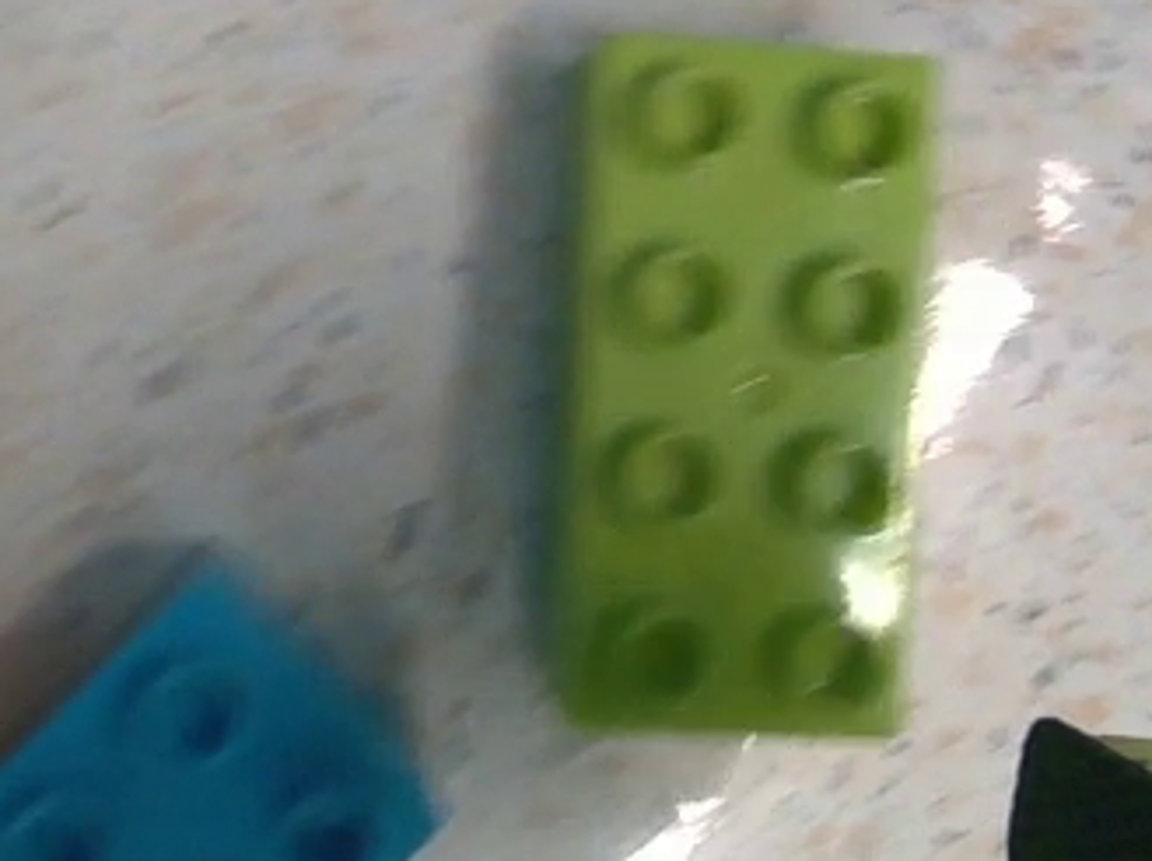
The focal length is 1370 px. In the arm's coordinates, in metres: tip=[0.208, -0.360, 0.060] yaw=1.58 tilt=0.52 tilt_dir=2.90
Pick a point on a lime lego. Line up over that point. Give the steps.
Lime lego: at (747, 383)
Where the gripper would land: (406, 650)
Gap right in the picture ≈ 0.029 m
Gap up in the picture ≈ 0.028 m
Picture right, in the arm's axes = (cos(yaw), sin(yaw)) = (cos(1.58), sin(1.58)) = (-0.009, 1.000)
Picture up, in the arm's axes = (-sin(yaw), cos(yaw)) = (-1.000, -0.009)
Move = gap right × picture right + gap up × picture up = 0.029 × (-0.009, 1.000) + 0.028 × (-1.000, -0.009) = (-0.028, 0.029) m
Target = tip + move = (0.208, -0.360) + (-0.028, 0.029) = (0.180, -0.331) m
Distance to move = √((-0.028)² + 0.029²) = 0.040 m
Lined up before the move (within 0.02 m)? 0.040 ≥ 0.02, so no
